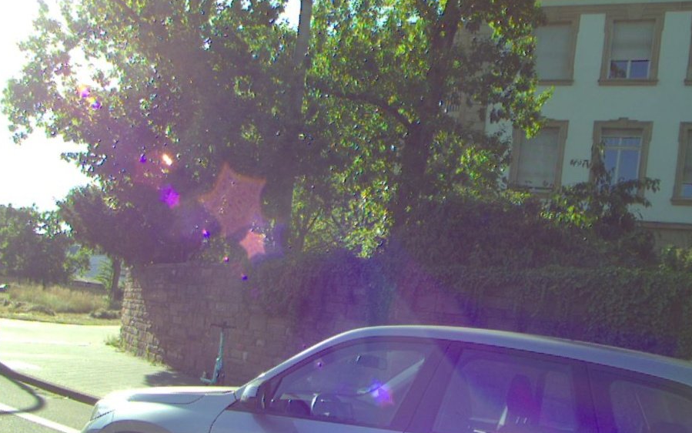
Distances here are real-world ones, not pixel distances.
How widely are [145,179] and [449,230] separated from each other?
9746 millimetres

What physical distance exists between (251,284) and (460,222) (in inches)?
174

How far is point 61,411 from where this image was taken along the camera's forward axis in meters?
10.2

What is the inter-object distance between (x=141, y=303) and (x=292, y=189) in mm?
7256

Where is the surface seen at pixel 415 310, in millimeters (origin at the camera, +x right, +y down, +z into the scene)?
(1053, 1397, 11717)

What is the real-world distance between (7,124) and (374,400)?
41.0ft

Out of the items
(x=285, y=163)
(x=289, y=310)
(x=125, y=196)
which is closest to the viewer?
(x=289, y=310)

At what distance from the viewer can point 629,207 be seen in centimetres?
1387

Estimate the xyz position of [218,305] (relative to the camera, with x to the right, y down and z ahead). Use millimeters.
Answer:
(-2668, 1773, 15560)

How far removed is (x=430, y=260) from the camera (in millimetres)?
11849

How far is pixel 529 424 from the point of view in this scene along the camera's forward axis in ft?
15.1

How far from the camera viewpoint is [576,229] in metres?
13.4

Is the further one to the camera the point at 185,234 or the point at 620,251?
the point at 185,234

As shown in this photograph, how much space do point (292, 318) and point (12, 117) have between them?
6.96 m

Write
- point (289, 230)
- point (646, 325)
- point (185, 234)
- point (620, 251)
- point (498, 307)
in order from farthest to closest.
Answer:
point (185, 234)
point (289, 230)
point (620, 251)
point (498, 307)
point (646, 325)

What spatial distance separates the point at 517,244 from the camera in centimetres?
1173

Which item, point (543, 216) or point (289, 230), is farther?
point (289, 230)

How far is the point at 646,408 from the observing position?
4166mm

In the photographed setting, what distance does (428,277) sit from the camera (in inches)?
459

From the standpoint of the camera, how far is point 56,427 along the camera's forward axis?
874 centimetres

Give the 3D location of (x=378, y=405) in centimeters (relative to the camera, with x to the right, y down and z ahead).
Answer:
(22, 125, 516)

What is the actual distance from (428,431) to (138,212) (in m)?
18.8

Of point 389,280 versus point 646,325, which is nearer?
point 646,325
